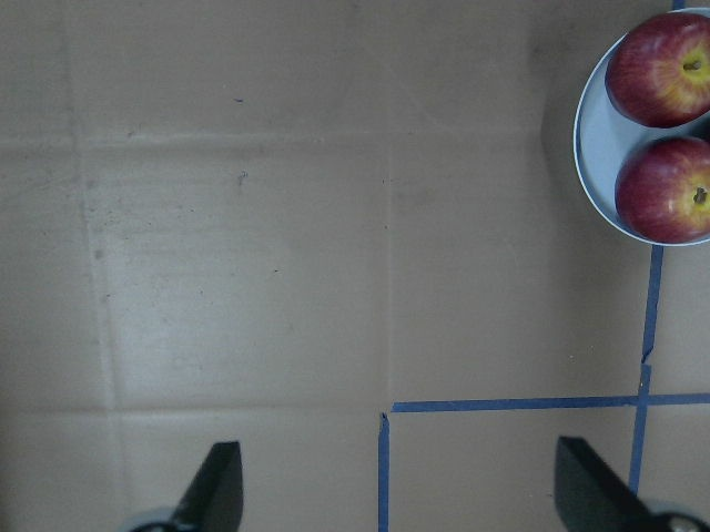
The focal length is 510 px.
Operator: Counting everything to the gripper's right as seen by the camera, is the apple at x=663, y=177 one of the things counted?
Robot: Yes.
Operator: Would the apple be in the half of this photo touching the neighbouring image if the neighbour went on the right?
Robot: Yes.
